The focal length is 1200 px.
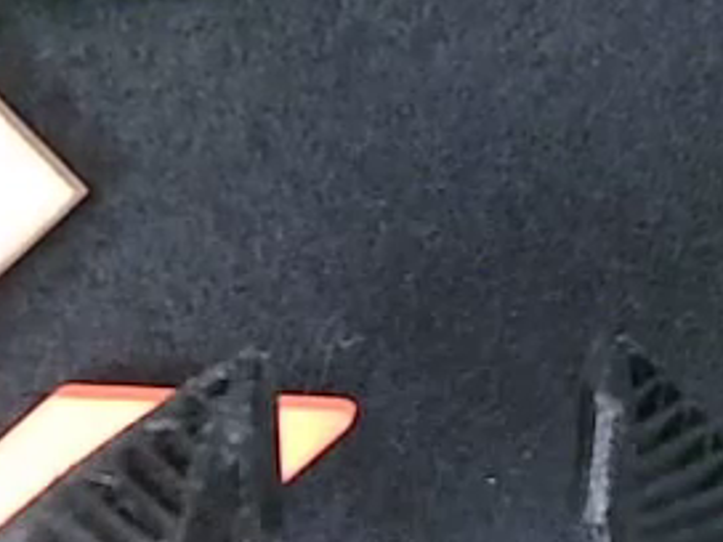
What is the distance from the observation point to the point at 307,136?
14.5 centimetres

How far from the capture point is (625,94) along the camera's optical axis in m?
0.146

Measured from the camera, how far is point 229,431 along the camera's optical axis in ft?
0.361

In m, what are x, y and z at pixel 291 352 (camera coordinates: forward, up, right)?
(0.148, -0.010, -0.009)

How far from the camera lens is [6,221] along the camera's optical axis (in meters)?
0.137

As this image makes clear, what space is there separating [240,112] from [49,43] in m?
0.024

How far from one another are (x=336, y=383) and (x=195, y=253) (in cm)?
2.3

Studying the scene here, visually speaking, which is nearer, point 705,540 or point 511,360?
point 705,540

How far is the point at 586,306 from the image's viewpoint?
15.0cm

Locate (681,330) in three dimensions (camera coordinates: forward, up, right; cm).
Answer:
(15.1, -0.7, 4.0)

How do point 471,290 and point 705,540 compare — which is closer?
point 705,540

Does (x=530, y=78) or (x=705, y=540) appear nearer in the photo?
(x=705, y=540)

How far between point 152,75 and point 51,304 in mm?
30

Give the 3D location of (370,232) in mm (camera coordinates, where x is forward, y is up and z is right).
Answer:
(147, 5, 1)

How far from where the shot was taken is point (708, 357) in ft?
0.497

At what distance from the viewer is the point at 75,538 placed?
3.79 inches

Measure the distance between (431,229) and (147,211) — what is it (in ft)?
0.113

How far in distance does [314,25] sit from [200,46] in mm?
14

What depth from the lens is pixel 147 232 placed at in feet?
0.475

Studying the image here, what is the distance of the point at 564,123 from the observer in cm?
14.6

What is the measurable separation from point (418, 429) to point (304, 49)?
0.049 m
